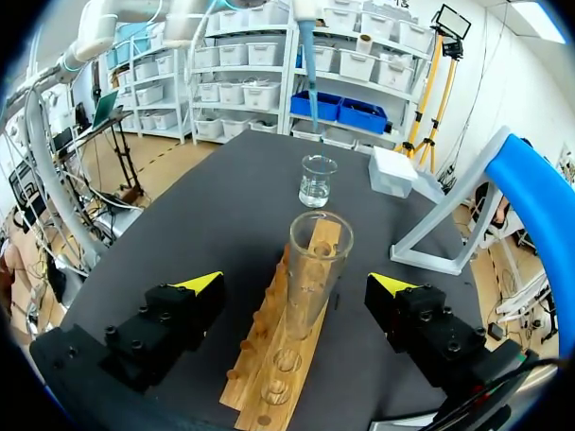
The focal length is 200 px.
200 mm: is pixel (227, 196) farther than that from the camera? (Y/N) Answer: Y
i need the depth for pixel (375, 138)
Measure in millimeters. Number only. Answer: 1844
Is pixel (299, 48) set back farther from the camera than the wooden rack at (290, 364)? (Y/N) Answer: Y
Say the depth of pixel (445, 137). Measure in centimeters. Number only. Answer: 162.2
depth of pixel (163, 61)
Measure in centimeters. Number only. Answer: 151.0
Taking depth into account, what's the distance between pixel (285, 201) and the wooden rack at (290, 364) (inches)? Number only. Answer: 11.4
